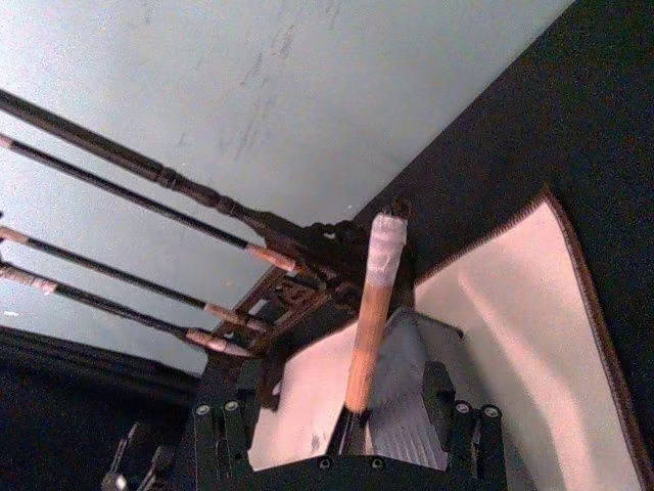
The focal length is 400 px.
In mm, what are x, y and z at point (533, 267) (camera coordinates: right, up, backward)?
(119, -12, -227)

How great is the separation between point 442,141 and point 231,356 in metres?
0.336

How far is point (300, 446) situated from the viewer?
395 millimetres

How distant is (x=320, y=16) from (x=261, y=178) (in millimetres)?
202

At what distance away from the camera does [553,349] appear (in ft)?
0.649

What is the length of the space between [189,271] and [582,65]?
0.596m

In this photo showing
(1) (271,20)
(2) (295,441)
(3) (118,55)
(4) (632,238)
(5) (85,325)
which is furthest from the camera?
(5) (85,325)

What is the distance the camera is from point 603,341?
0.178m

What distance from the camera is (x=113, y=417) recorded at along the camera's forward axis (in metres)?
1.011

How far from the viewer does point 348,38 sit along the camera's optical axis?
1.097 ft

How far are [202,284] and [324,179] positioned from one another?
35.0 cm

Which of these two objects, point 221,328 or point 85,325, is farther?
point 85,325

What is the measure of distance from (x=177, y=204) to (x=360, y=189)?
247 mm

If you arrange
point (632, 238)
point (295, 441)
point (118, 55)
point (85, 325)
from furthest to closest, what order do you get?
point (85, 325) → point (295, 441) → point (118, 55) → point (632, 238)

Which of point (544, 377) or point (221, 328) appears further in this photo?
point (221, 328)

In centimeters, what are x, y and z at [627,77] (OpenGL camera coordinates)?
(17.0, 9.4, -22.3)

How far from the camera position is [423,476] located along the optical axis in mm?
100

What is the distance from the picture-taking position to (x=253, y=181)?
0.484m

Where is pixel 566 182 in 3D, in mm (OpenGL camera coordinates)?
(142, 37, -234)

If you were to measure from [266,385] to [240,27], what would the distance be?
0.386 m

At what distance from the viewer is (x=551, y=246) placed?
221 mm

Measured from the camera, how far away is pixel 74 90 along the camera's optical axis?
1.340ft
